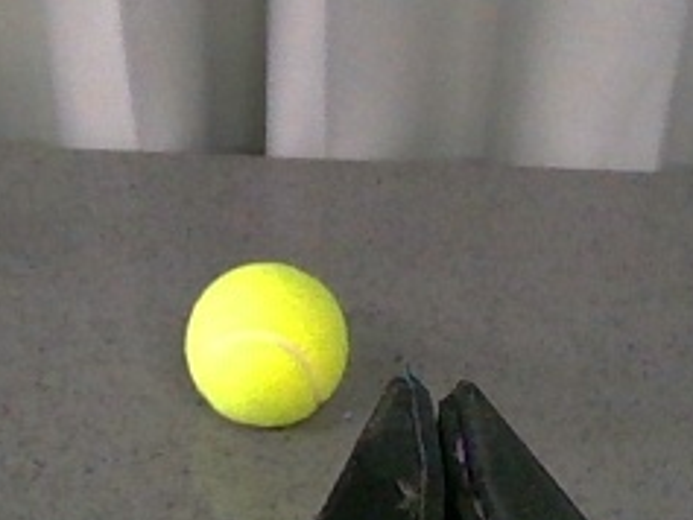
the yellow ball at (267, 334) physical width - 66mm.
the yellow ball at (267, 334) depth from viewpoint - 461mm.
